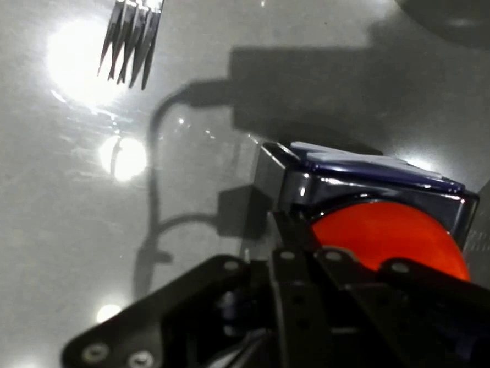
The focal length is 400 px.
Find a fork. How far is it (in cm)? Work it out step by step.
Pixel: (132, 41)
Endpoints: (105, 36), (154, 45)
Size in the image = sqrt((154 - 105)^2 + (45 - 36)^2) = 50 px
True size ≈ 2.8 cm
Depth = focal length * true size / size in the image = 400 * 2.8 / 50 = 22.4 cm
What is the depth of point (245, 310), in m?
0.123
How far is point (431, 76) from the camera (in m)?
0.247
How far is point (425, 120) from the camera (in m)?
0.254
